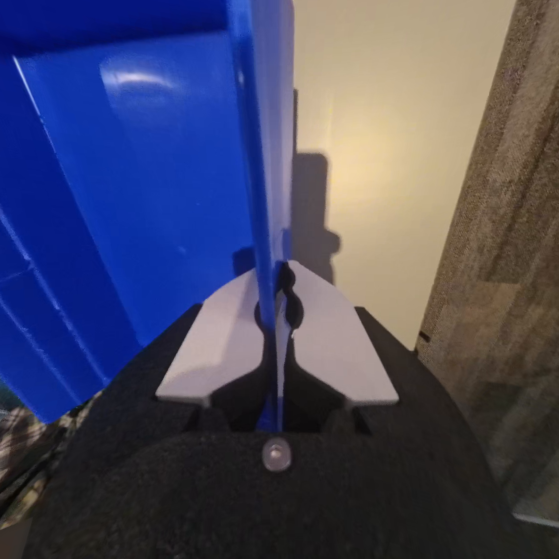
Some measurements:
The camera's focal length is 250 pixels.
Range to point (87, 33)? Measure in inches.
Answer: Looks like 5.5 inches.
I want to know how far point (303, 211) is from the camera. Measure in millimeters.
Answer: It's 274 millimeters away.
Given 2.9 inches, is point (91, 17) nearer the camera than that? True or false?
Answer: False
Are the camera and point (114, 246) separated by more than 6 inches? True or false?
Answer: True
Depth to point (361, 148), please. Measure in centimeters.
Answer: Roughly 24.2 centimeters from the viewpoint.
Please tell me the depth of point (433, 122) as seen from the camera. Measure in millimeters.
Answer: Estimated at 225 millimeters.
